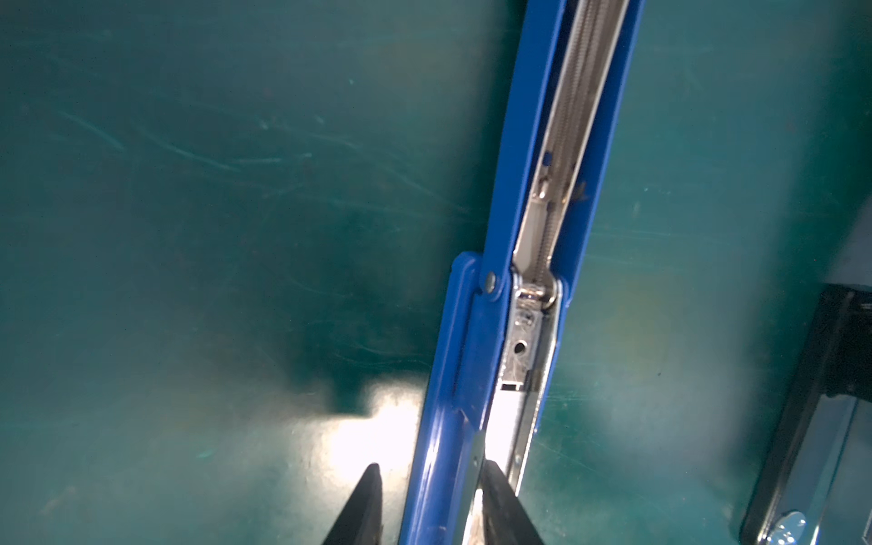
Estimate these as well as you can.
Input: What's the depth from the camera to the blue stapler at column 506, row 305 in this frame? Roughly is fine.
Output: About 3 inches
